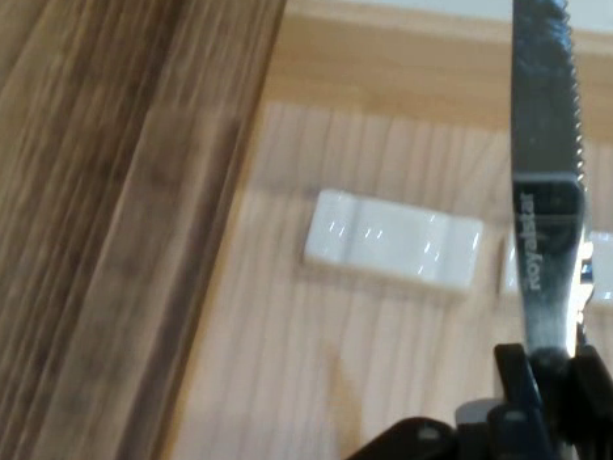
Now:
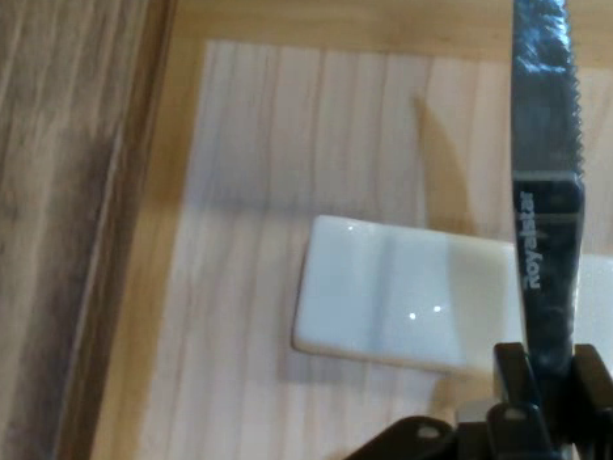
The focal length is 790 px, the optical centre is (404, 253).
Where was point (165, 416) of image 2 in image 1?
[228, 294]
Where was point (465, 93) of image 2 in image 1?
[409, 138]
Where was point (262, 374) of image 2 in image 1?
[284, 276]
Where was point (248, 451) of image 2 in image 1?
[273, 315]
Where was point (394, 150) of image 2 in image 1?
[367, 165]
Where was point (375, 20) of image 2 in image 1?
[361, 94]
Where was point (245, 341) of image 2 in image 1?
[276, 259]
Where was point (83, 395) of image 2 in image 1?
[217, 224]
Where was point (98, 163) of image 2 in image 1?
[231, 132]
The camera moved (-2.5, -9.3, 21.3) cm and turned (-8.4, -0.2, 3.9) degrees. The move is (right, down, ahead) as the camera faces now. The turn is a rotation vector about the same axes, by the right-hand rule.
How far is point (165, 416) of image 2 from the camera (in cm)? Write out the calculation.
In image 1: (228, 294)
Lens distortion: small
Corrected for the turn = (228, 294) rotated by (8.4, 0.2, -3.9) degrees = (230, 190)
Shift in y = 190 − 416 = -226 px
Pixels from centre = 190 − 253 = -63 px
Depth = (focal length × move down − pixels from centre × move ahead) ÷ shift = (790 × (-9.3) − (-63) × 21.3) ÷ (-226) = (-7347 − (-1341.9)) ÷ (-226) = -6005.1 ÷ (-226) = 26.6 cm
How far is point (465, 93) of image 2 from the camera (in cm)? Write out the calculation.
In image 1: (409, 138)
Lens distortion: small
Corrected for the turn = (409, 138) rotated by (8.4, 0.2, -3.9) degrees = (400, 16)
Shift in y = 16 − 93 = -77 px
Pixels from centre = 16 − 253 = -237 px
Depth = (focal length × move down − pixels from centre × move ahead) ÷ shift = (790 × (-9.3) − (-237) × 21.3) ÷ (-77) = (-7347 − (-5048.1)) ÷ (-77) = -2298.9 ÷ (-77) = 29.9 cm
